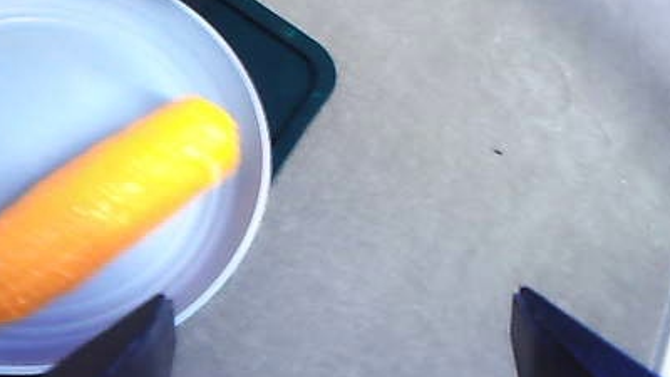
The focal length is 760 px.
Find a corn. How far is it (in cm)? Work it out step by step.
Location: (91, 213)
Edges: (57, 169), (119, 255)
Size in the image = √((119 − 57)² + (255 − 169)²) = 106 px
Physical size ≈ 4.6 cm
Distance = focal length × physical size / size in the image = 760 × 4.6 / 106 = 33.0 cm
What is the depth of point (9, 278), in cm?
30.7
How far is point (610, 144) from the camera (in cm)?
48.8
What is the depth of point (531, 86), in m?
0.490
